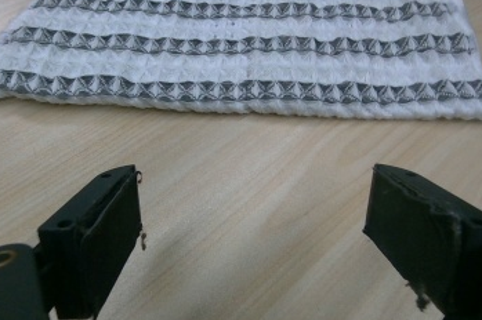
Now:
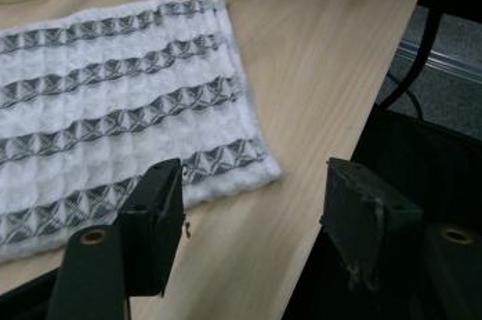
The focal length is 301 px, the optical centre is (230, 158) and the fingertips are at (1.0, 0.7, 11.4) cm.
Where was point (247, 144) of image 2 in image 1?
out of view
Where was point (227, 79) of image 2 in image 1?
[466, 36]
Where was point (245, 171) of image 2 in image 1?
out of view
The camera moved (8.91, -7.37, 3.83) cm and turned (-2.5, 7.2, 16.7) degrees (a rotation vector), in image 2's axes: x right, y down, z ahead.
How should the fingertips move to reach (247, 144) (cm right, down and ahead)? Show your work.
Same point in image 1: out of view, so can't triangulate
Depth ≈ 13.2 cm
Right of the camera = (x - centre x) · depth / focal length = (247 - 230) · 13.2 / 301 = 0.7 cm
Down from the camera = (y - centre y) · depth / focal length = (144 - 158) · 13.2 / 301 = -0.6 cm
Offset = (right, down, depth) - fingertips = (0.7, -0.6, 13.2) - (1.0, 0.7, 11.4) = (-0.3, -1.3, 1.8) cm
Is that point where the fingertips would close? no
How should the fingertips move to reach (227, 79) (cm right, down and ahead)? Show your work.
Same point in image 1: (466, 36)
Lens distortion: small
With the camera's turn undone = (466, 36) rotated by (2.5, -7.2, -16.7) degrees = (372, -24)
Parallax in x = 372 - 227 = 145 px
Pixels from centre = 372 - 230 = 142 px
Depth = (focal length · move right - pixels from centre · move ahead) / parallax = (301 · 8.91 - 142 · 3.83) / 145 = (2681.91 - 543.86) / 145 = 2138.05 / 145 = 14.7 cm
Right of the camera = (x - centre x) · depth / focal length = (227 - 230) · 14.7 / 301 = -0.1 cm
Down from the camera = (y - centre y) · depth / focal length = (79 - 158) · 14.7 / 301 = -3.9 cm
Offset = (right, down, depth) - fingertips = (-0.1, -3.9, 14.7) - (1.0, 0.7, 11.4) = (-1.1, -4.6, 3.3) cm
Is that point where the fingertips would close? no
